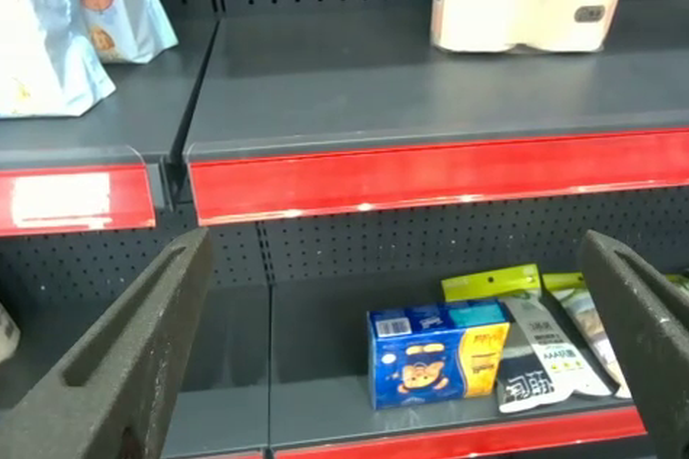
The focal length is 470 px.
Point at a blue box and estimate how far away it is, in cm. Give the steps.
Pixel: (437, 343)
Edge pixels: (370, 360), (503, 345)
Size in the image = sqrt((503 - 370)^2 + (360 - 345)^2) = 134 px
Real size ≈ 16.3 cm
Depth = focal length * real size / size in the image = 470 * 16.3 / 134 = 57.2 cm
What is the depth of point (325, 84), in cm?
37.6
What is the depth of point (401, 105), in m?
0.345
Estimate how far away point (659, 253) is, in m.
0.861
